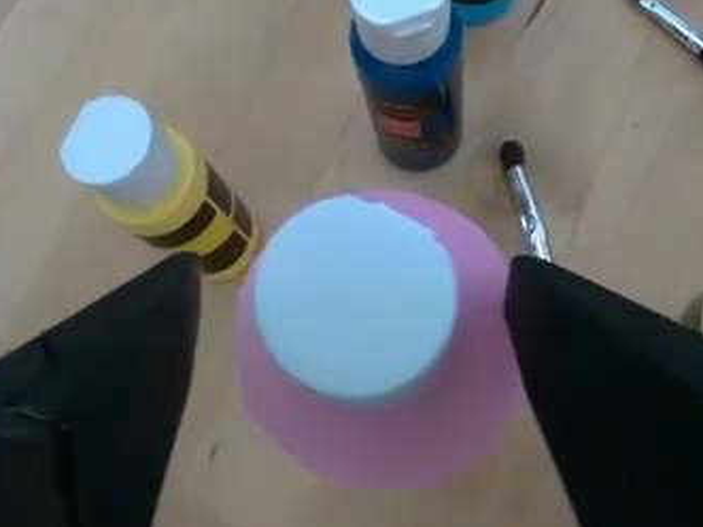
- Please work out how wide the white cap located at (355, 277) is.
1: 3.0 centimetres 2: 1.5 centimetres
- 1: 3.0 centimetres
